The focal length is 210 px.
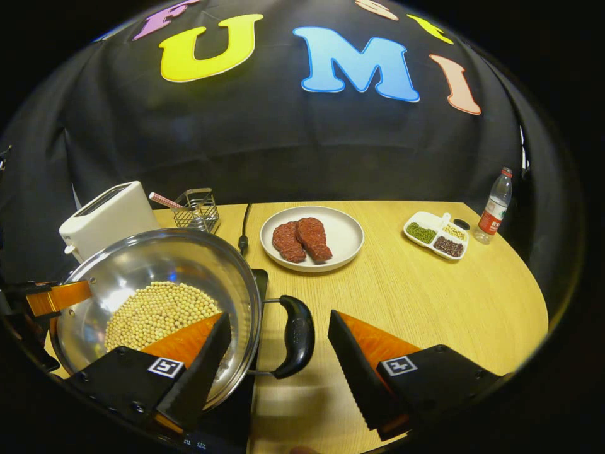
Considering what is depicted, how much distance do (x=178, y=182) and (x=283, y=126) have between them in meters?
0.365

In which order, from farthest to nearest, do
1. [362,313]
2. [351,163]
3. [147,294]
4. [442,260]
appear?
[351,163], [442,260], [362,313], [147,294]

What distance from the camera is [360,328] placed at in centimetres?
11.3

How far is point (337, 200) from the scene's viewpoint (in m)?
0.569

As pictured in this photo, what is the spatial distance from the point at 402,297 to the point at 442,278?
0.356 feet

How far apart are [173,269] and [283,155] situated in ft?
1.378

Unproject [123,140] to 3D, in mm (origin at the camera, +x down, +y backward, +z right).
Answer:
(-320, -386, -549)

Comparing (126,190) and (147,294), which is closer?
(147,294)

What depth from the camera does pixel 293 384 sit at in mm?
170

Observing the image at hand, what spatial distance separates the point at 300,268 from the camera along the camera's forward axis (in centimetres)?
32.1

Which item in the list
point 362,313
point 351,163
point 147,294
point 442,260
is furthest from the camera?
point 351,163

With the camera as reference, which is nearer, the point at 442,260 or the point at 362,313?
the point at 362,313

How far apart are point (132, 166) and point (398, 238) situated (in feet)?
2.627

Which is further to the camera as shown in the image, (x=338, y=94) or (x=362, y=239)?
(x=338, y=94)

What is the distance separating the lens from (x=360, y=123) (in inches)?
18.41

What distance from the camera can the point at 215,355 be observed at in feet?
0.295

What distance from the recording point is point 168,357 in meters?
0.066

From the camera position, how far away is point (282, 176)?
0.545m

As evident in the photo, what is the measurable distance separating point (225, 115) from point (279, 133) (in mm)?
156

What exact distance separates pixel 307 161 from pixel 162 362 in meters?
0.549

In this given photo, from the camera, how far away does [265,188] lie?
0.561 m

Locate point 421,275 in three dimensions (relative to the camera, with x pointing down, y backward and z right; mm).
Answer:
(98, -317, 222)

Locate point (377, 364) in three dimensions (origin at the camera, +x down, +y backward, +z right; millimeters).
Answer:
(76, -73, 40)
